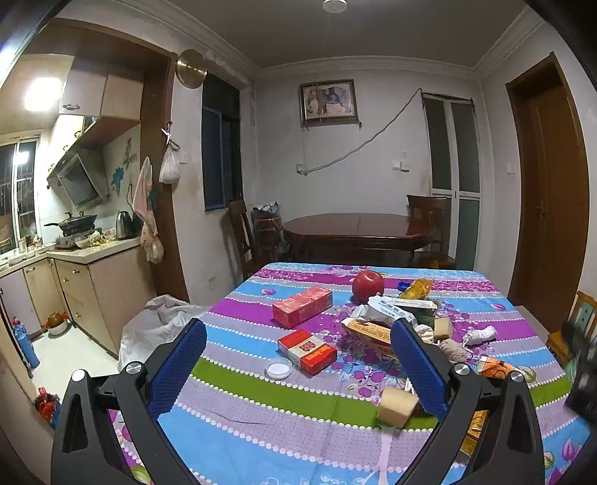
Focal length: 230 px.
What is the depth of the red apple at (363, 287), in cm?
54.4
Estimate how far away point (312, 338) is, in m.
0.39
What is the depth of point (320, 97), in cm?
201.5
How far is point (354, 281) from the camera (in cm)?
53.3
